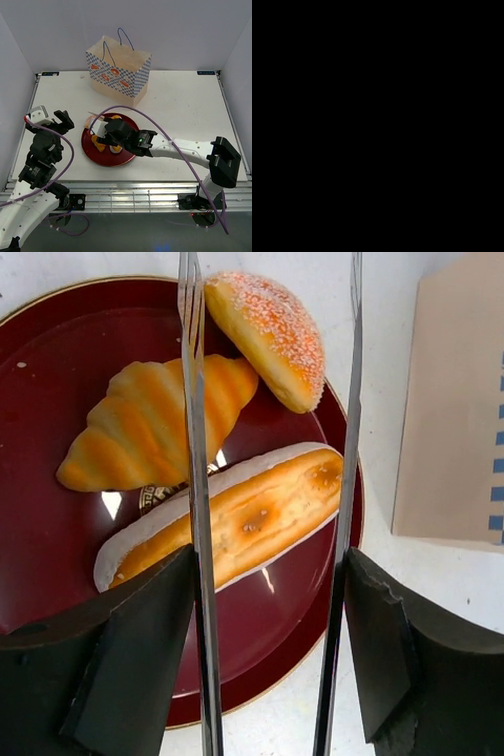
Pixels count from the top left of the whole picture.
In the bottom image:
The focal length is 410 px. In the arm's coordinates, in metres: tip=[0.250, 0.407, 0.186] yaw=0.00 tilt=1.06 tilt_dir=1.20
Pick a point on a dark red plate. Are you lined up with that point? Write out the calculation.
Dark red plate: at (13, 484)
Where the gripper would land, going straight down: (150, 546)
Offset right in the image ~ -0.082 m
Offset up in the image ~ 0.037 m
Image right, in the arm's axes = (cos(yaw), sin(yaw)) = (cos(0.00), sin(0.00)) = (1.000, 0.000)
Image up, in the arm's axes = (-sin(yaw), cos(yaw)) = (0.000, 1.000)
Move = offset right * image right + offset up * image up = -0.082 * (1.000, 0.000) + 0.037 * (0.000, 1.000) = (-0.082, 0.037) m
Target = tip + move = (0.250, 0.407) + (-0.082, 0.037) = (0.168, 0.444) m
Distance to move = sqrt((-0.082)**2 + 0.037**2) = 0.090 m
Lined up (within 0.02 m)? 0.090 >= 0.02, so no
